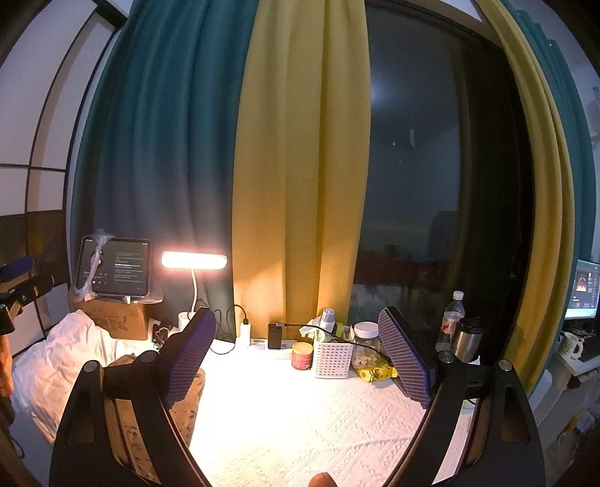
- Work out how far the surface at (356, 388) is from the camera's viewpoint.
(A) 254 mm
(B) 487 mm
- B
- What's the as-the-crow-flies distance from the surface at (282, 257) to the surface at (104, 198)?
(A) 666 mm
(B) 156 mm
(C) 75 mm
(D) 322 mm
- A
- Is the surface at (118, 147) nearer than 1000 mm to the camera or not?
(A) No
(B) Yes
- B
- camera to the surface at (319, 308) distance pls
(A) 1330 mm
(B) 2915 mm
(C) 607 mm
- C
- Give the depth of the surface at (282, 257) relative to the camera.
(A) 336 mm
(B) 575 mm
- B
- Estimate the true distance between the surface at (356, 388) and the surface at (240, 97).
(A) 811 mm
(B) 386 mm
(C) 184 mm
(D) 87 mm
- A
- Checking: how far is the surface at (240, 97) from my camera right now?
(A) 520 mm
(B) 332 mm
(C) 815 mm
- A
